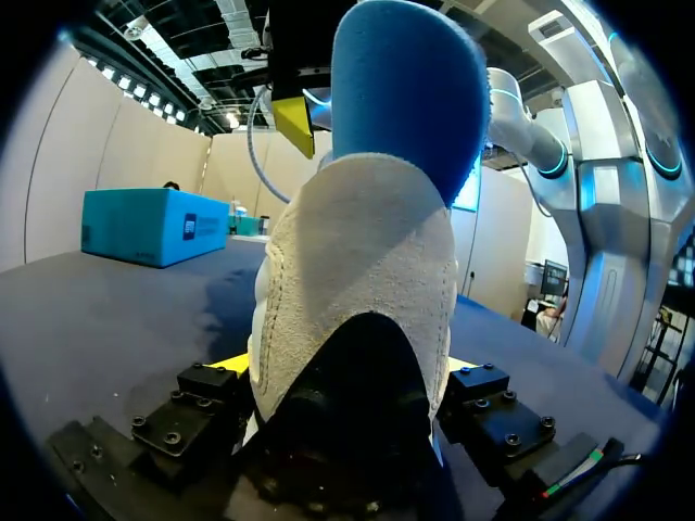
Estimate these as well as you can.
Question: Of the spot at pixel <373, 218> and the spot at pixel <242, 109>, which is a longer way from the camera?
Answer: The spot at pixel <242, 109>.

Question: Can you measure the spot at pixel <500, 237> to the spot at pixel <493, 359>?
Answer: About 253.9 cm.

Question: Give me the depth of the spot at pixel <278, 361>.
Answer: About 6.7 cm.

